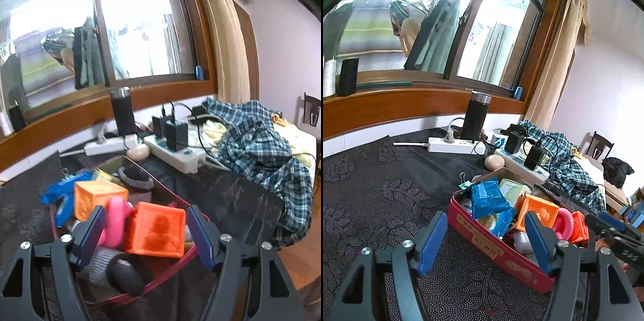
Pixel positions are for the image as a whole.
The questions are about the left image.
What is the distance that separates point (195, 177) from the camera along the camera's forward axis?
33.1 centimetres

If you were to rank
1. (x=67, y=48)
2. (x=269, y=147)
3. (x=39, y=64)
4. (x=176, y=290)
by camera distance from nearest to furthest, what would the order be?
(x=176, y=290) → (x=269, y=147) → (x=67, y=48) → (x=39, y=64)

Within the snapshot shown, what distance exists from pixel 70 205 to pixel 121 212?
0.10m

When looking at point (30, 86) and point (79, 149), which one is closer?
point (79, 149)

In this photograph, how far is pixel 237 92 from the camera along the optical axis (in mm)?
1001

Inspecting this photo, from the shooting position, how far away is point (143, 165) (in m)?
0.39

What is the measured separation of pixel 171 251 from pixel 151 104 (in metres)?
0.76

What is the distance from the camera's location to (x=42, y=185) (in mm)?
349

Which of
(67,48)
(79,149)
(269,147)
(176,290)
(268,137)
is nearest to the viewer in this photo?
(176,290)

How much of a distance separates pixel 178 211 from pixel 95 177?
5.62 inches

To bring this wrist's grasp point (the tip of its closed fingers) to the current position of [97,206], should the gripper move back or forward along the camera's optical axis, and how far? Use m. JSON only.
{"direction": "back", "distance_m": 0.021}

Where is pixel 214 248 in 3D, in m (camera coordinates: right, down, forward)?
(0.031, 0.047, 0.068)

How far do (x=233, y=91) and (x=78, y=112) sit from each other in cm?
108.4

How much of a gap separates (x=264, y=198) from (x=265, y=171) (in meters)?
0.11

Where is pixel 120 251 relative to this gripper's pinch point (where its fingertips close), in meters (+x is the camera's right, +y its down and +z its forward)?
(-0.027, 0.050, 0.003)

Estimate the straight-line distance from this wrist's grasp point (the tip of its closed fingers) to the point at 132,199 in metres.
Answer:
0.07

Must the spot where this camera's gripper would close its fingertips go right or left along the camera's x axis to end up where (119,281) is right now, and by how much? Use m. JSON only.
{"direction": "left", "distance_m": 0.022}

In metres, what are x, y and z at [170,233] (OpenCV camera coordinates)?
(0.011, 0.072, 0.139)

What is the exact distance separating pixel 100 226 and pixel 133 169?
11.6 centimetres

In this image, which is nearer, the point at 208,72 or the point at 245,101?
the point at 208,72

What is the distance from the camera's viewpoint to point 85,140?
618 mm

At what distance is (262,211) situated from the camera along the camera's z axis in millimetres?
222

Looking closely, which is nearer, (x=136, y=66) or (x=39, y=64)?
(x=136, y=66)

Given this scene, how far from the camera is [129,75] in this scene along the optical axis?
30.20 inches

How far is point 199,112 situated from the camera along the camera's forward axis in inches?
28.59

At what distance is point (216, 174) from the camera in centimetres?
33.0

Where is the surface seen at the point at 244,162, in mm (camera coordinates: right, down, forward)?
(218, 4, 351)
